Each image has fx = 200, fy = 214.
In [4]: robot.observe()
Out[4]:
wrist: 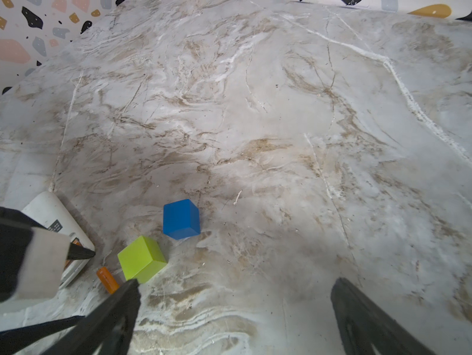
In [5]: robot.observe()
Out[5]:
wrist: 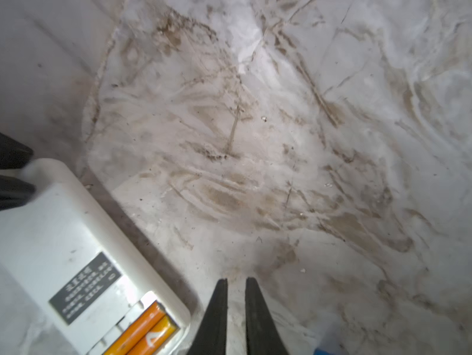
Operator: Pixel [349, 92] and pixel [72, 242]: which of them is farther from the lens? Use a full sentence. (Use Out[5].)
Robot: Out of pixel [349, 92] and pixel [72, 242], the one further from the camera is pixel [349, 92].
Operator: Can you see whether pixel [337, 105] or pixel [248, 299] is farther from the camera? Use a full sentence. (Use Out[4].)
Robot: Between pixel [337, 105] and pixel [248, 299], the object deeper in the scene is pixel [337, 105].
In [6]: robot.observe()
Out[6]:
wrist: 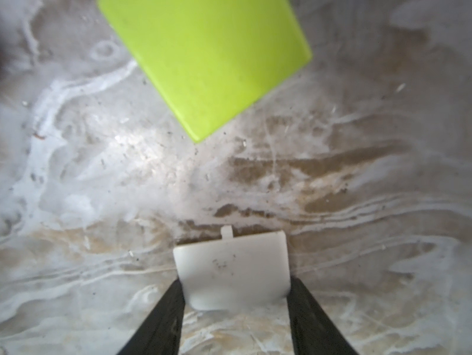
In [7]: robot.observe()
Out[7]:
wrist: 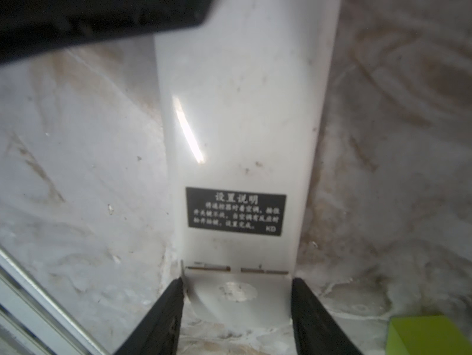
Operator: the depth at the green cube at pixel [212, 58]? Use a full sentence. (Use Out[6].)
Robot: From the lens, the green cube at pixel [212, 58] is about 3.8 centimeters away.
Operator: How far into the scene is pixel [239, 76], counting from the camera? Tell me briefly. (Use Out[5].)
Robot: The depth of pixel [239, 76] is 14.2 centimeters.
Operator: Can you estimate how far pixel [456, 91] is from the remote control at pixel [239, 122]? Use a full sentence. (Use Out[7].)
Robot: The real-world distance between the remote control at pixel [239, 122] and pixel [456, 91] is approximately 8.1 centimeters.
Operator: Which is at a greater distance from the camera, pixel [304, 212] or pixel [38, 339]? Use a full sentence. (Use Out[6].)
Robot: Between pixel [304, 212] and pixel [38, 339], the one lying at greater depth is pixel [38, 339].
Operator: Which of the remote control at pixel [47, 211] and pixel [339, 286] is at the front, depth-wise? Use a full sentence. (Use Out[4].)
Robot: From the camera's viewpoint, the closer of the remote control at pixel [47, 211] and pixel [339, 286] is pixel [339, 286].
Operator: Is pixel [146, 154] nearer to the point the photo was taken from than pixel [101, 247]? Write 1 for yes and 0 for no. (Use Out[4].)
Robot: 0
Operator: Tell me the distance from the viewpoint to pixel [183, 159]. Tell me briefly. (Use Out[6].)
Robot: Pixel [183, 159] lies at roughly 7.6 centimeters from the camera.
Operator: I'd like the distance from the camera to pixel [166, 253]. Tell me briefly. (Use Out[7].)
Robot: From the lens, pixel [166, 253] is about 11.1 centimeters away.
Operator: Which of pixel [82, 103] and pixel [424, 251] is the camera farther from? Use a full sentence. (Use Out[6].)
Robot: Comparing pixel [424, 251] and pixel [82, 103], the more distant object is pixel [424, 251].
